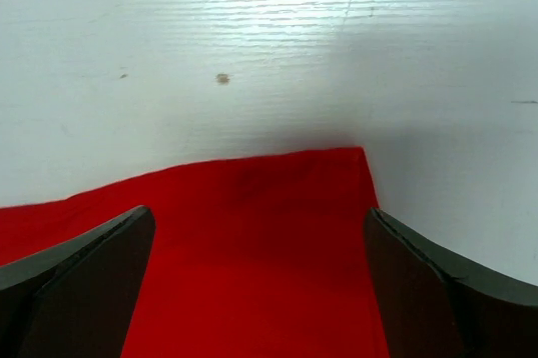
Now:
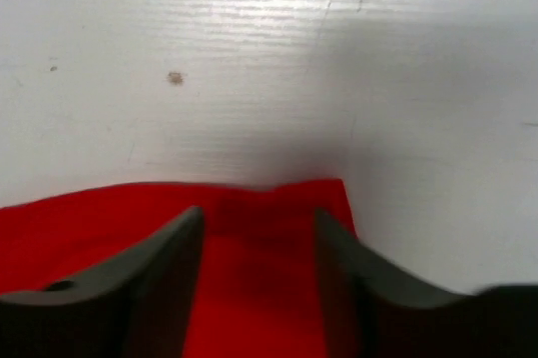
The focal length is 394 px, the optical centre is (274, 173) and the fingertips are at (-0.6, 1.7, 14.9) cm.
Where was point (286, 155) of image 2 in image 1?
[315, 135]
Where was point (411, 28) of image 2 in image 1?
[414, 28]
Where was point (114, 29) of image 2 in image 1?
[172, 41]
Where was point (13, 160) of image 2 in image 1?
[90, 153]
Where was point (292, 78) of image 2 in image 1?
[317, 73]
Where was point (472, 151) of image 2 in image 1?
[469, 125]
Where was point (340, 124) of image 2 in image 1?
[359, 109]
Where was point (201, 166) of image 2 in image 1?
[244, 149]
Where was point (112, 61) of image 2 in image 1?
[171, 67]
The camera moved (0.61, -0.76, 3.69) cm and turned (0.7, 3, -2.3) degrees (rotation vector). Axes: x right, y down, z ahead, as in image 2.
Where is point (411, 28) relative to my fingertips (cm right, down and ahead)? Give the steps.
Match in image 1: (414, 28)
Lens distortion: small
With the camera's turn undone = (414, 28) rotated by (-0.7, -3, 2.3) degrees = (396, 41)
Disparity in x = 396 − 411 = -15 px
Pixels from centre = 396 − 274 = 122 px
Depth = (focal length × move right − pixels from centre × move ahead) / disparity = (394 × 0.61 − 122 × 3.69) / (-15) = (240.34 − 450.18) / (-15) = -209.84 / (-15) = 14.0 cm
Right of the camera = (x − centre x) × depth / focal length = (411 − 274) × 14.0 / 394 = 4.9 cm
Down from the camera = (y − centre y) × depth / focal length = (28 − 173) × 14.0 / 394 = -5.2 cm
From the fingertips = (right, down, depth) − fingertips = (4.9, -5.2, 14.0) − (-0.6, 1.7, 14.9) = (5.5, -6.9, -0.9) cm
Between the fingers? no
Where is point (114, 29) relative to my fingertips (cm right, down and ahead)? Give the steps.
Match in image 1: (172, 41)
Lens distortion: small
With the camera's turn undone = (172, 41) rotated by (-0.7, -3, 2.3) degrees = (156, 40)
Disparity in x = 156 − 114 = 42 px
Pixels from centre = 156 − 274 = -118 px
Depth = (focal length × move right − pixels from centre × move ahead) / disparity = (394 × 0.61 − (-118) × 3.69) / 42 = (240.34 − (-435.42)) / 42 = 675.76 / 42 = 16.1 cm
Right of the camera = (x − centre x) × depth / focal length = (114 − 274) × 16.1 / 394 = -6.5 cm
Down from the camera = (y − centre y) × depth / focal length = (29 − 173) × 16.1 / 394 = -5.9 cm
From the fingertips = (right, down, depth) − fingertips = (-6.5, -5.9, 16.1) − (-0.6, 1.7, 14.9) = (-5.9, -7.6, 1.2) cm
Between the fingers? no
